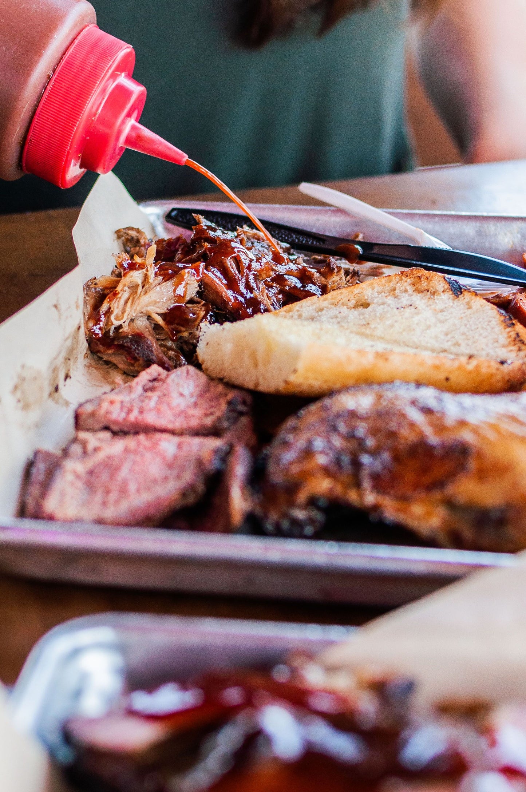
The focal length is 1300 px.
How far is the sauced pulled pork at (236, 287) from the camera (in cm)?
42.6
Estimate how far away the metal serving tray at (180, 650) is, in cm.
30.0
